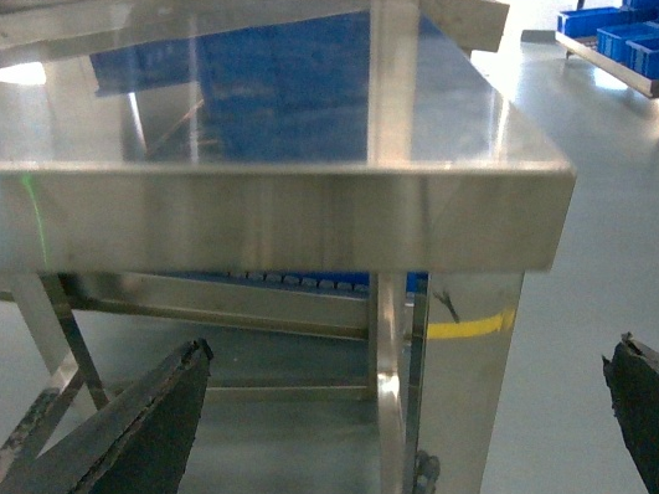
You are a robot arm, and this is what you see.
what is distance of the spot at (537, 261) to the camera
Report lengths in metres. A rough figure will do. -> Approx. 0.19 metres
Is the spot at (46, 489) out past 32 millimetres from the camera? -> Yes
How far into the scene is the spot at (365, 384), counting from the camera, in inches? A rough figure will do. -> Approx. 41 inches
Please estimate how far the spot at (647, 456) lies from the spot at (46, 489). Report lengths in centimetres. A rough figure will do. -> Approx. 10 centimetres
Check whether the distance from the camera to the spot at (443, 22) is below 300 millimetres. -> No
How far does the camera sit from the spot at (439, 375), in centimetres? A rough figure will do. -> Approx. 22 centimetres
